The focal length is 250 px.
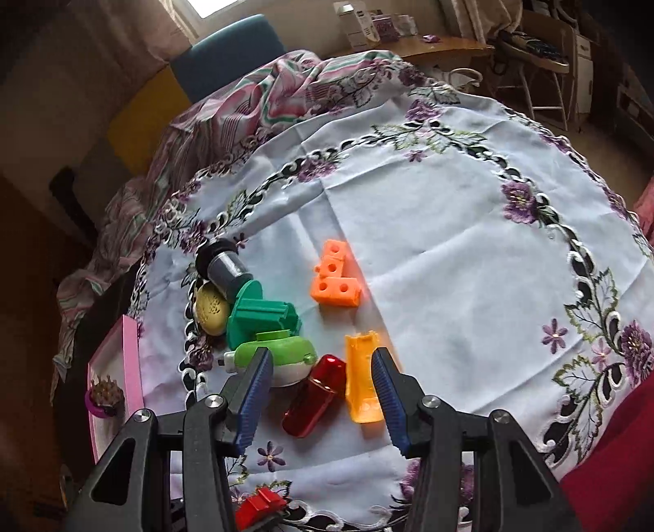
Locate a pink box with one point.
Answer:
(110, 368)

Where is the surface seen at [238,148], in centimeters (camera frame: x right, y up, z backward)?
(-16.9, 28.2, -44.1)

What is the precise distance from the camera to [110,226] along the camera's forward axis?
648 mm

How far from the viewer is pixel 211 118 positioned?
16.23 inches

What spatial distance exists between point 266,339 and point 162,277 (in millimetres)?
298

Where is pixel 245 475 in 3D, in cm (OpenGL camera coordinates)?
(-7.0, -17.4, -17.5)

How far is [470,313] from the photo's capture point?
0.177 m

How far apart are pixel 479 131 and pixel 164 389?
55.7cm

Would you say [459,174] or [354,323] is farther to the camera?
[459,174]

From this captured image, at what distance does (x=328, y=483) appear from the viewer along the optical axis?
15.1cm

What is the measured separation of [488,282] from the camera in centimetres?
18.2

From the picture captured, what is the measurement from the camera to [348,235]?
26.0cm

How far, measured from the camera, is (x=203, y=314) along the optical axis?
25.6cm

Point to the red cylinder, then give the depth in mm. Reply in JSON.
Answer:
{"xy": [313, 401], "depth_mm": 172}

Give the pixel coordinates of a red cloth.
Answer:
(605,471)

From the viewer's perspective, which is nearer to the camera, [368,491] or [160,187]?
[368,491]

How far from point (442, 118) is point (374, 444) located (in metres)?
0.429

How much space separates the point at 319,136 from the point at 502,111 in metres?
0.324

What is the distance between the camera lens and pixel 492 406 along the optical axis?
136 millimetres

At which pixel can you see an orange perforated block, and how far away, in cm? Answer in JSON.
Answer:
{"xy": [334, 282], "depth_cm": 21.8}

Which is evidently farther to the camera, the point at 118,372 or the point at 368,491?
the point at 118,372
